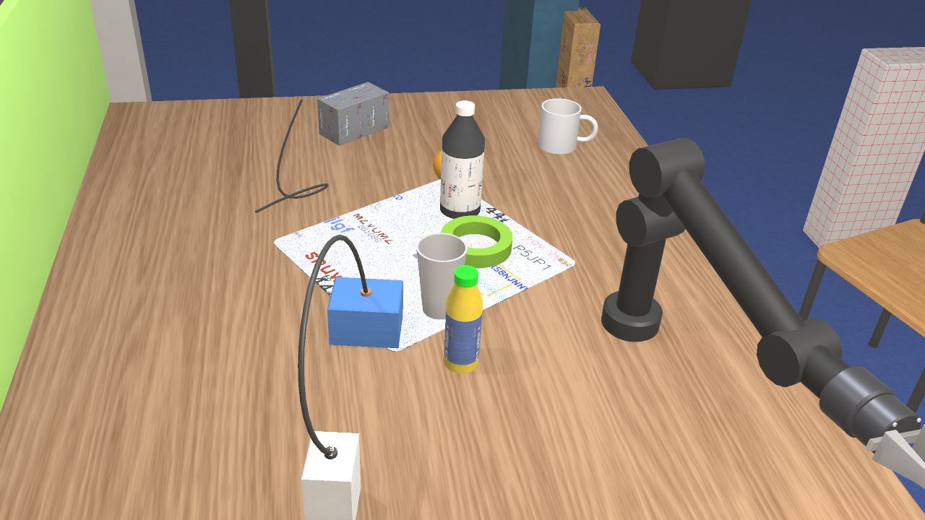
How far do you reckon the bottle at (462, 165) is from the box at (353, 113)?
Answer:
Between the bottle at (462, 165) and the box at (353, 113), the distance is 0.34 m.
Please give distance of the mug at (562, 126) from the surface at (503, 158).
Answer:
The estimated distance from the surface at (503, 158) to the mug at (562, 126) is 0.13 m.
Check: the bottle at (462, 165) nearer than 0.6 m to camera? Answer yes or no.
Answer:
no
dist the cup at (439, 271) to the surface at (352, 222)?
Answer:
The cup at (439, 271) and the surface at (352, 222) sit about 0.31 m from each other.
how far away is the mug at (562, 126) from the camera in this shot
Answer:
The z-distance from the camera to the mug at (562, 126) is 1.61 m.
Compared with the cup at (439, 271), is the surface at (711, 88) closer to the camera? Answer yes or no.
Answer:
no
